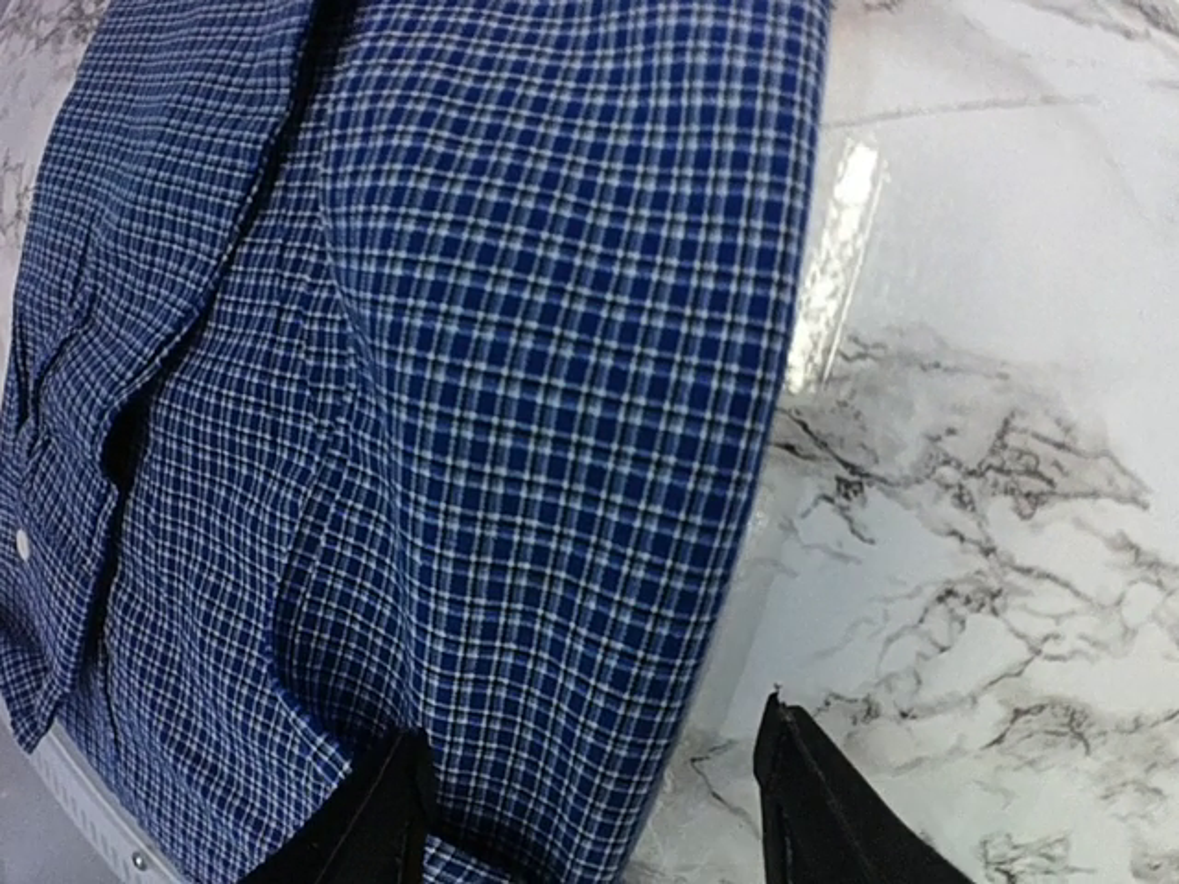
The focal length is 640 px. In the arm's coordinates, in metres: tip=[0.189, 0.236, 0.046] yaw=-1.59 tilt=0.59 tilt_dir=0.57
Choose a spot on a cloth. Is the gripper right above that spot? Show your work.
Cloth: at (408, 293)
Going straight down, the gripper lands at: (616, 714)
Error right in the picture ≈ -0.039 m
Error up in the picture ≈ 0.080 m
Picture right, in the arm's axes = (cos(yaw), sin(yaw)) = (cos(-1.59), sin(-1.59)) = (-0.019, -1.000)
Picture up, in the arm's axes = (-sin(yaw), cos(yaw)) = (1.000, -0.019)
Move = error right × picture right + error up × picture up = -0.039 × (-0.019, -1.000) + 0.080 × (1.000, -0.019) = (0.081, 0.037) m
Goal = tip + move = (0.189, 0.236) + (0.081, 0.037) = (0.270, 0.273) m
Distance to move = √(0.081² + 0.037²) = 0.089 m
Lined up (within 0.02 m)? 0.089 ≥ 0.02, so no
